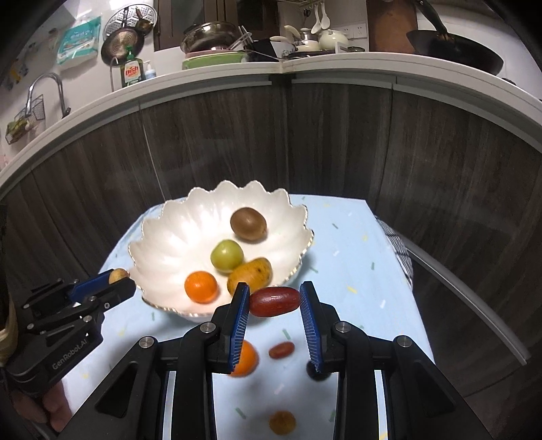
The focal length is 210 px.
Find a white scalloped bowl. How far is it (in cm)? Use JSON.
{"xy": [178, 242], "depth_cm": 35.6}
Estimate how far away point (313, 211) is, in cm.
42.5
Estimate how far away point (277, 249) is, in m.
0.335
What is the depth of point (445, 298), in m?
0.332
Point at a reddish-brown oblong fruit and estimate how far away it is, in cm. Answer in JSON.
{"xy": [270, 301], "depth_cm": 11.4}
